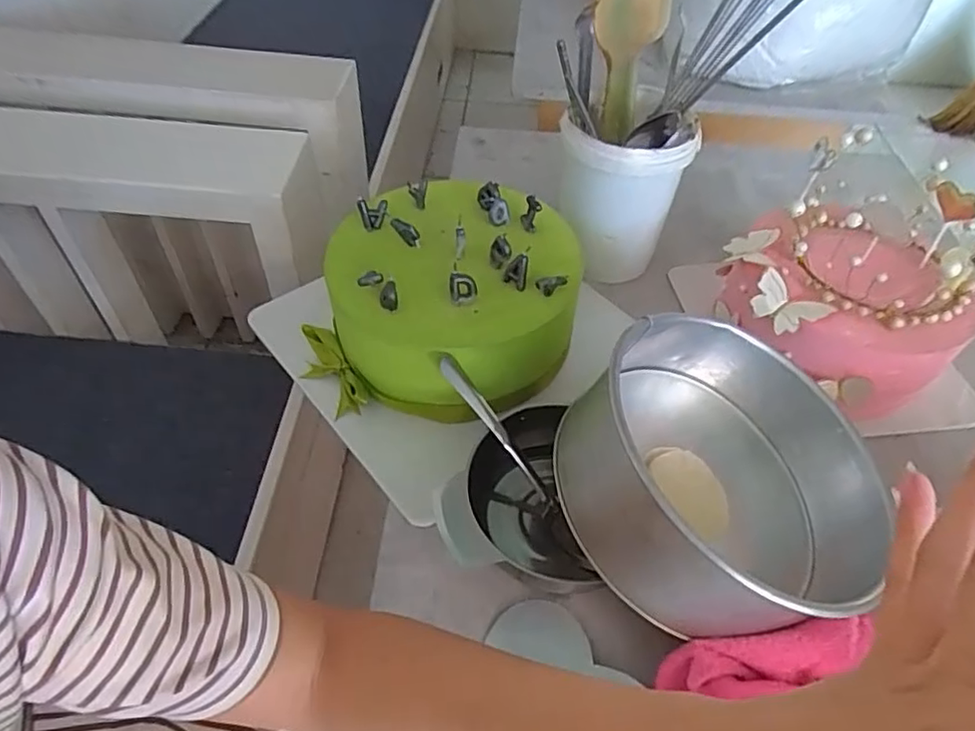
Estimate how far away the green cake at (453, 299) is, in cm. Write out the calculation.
Endpoints: (323, 280), (582, 280)
True span ≈ 20.5 cm
Apparent span = 582 - 323 = 259 px
Focal length ≈ 610 px
Depth = focal length * true span / apparent span = 610 * 20.5 / 259 = 48.3 cm
